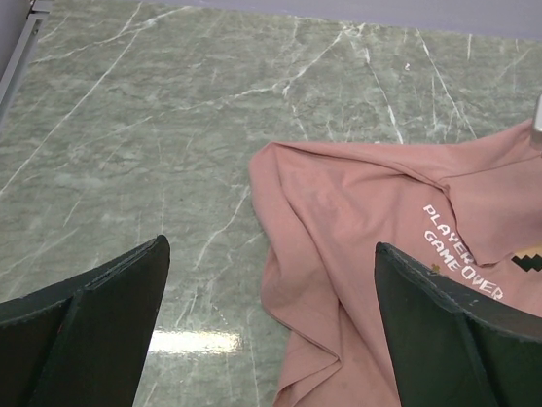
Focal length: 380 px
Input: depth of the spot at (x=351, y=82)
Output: approx. 51.8 cm
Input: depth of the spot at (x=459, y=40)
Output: approx. 58.5 cm
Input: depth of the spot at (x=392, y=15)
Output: approx. 57.4 cm
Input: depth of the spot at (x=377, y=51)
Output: approx. 55.4 cm
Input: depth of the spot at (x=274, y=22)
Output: approx. 56.0 cm
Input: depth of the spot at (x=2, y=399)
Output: approx. 6.7 cm
